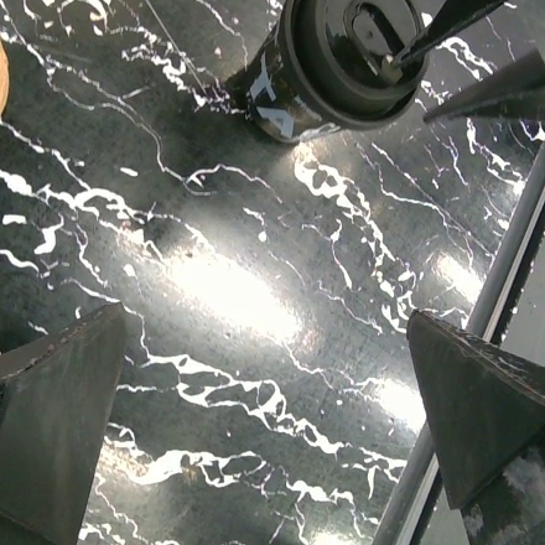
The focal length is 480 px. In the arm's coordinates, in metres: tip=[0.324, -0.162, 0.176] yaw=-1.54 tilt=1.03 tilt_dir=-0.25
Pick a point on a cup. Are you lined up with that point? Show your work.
Cup: at (315, 82)
Going straight down, the gripper lands at: (159, 314)
Offset right in the image ≈ 0.053 m
Offset up in the image ≈ 0.116 m
Image right, in the arm's axes = (cos(yaw), sin(yaw)) = (cos(-1.54), sin(-1.54)) = (0.031, -1.000)
Image up, in the arm's axes = (-sin(yaw), cos(yaw)) = (1.000, 0.031)
Move = offset right × image right + offset up × image up = 0.053 × (0.031, -1.000) + 0.116 × (1.000, 0.031) = (0.118, -0.049) m
New position = tip + move = (0.324, -0.162) + (0.118, -0.049) = (0.442, -0.211) m
Distance to move = √(0.118² + (-0.049)²) = 0.128 m
Lined up (within 0.02 m)? 0.128 ≥ 0.02, so no
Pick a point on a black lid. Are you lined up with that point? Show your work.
Black lid: at (356, 19)
Going straight down, the gripper lands at: (159, 314)
Offset right in the image ≈ 0.067 m
Offset up in the image ≈ 0.146 m
Image right, in the arm's axes = (cos(yaw), sin(yaw)) = (cos(-1.54), sin(-1.54)) = (0.031, -1.000)
Image up, in the arm's axes = (-sin(yaw), cos(yaw)) = (1.000, 0.031)
Move = offset right × image right + offset up × image up = 0.067 × (0.031, -1.000) + 0.146 × (1.000, 0.031) = (0.148, -0.062) m
New position = tip + move = (0.324, -0.162) + (0.148, -0.062) = (0.472, -0.224) m
Distance to move = √(0.148² + (-0.062)²) = 0.160 m
Lined up (within 0.02 m)? 0.160 ≥ 0.02, so no
